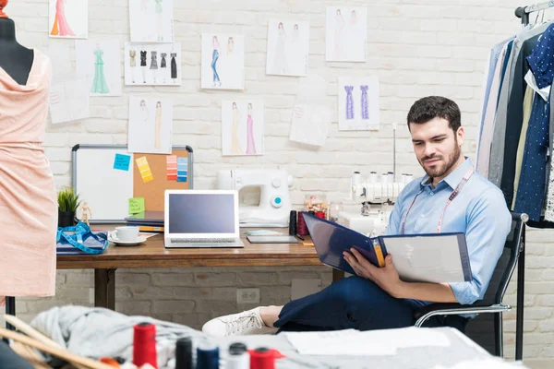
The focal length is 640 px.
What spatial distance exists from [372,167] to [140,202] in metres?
1.27

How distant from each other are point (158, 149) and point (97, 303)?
89cm

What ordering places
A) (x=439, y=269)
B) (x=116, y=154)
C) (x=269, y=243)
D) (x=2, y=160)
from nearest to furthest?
(x=439, y=269) < (x=2, y=160) < (x=269, y=243) < (x=116, y=154)

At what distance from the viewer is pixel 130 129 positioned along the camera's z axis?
338 centimetres

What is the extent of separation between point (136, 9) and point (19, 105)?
1230 millimetres

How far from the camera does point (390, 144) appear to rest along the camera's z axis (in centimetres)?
355

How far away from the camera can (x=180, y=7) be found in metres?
3.37

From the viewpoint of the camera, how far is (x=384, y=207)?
2.96 metres

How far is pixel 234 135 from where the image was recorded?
3441mm

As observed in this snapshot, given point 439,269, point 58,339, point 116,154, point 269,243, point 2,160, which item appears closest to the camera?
point 58,339

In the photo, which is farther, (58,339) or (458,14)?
(458,14)

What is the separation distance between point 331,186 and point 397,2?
1070mm

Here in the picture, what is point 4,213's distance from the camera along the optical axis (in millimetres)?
2258

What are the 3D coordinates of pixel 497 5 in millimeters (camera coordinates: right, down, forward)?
(1218, -993, 3545)

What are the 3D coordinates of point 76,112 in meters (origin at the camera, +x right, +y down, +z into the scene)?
(-1.05, -0.38, 3.35)

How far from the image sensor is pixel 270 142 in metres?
3.48

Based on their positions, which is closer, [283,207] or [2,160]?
[2,160]

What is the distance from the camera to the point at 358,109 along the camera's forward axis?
3.51 meters

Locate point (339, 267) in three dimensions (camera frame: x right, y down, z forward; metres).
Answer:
(0.21, 0.29, 2.20)

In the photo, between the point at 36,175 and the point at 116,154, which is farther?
the point at 116,154

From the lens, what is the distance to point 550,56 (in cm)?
270

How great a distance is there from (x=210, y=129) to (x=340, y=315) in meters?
1.66

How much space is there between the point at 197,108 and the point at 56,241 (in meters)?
1.17
